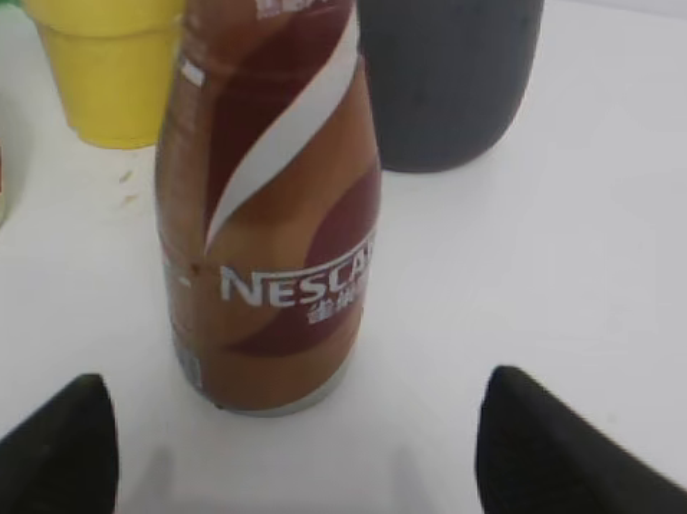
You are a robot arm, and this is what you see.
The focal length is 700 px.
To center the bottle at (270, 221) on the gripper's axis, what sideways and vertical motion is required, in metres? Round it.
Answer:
Left 0.01 metres and up 0.02 metres
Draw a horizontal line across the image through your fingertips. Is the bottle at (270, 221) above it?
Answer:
Yes
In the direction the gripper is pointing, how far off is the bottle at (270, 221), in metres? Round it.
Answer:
Around 0.04 metres
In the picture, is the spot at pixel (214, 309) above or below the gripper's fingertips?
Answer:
Above
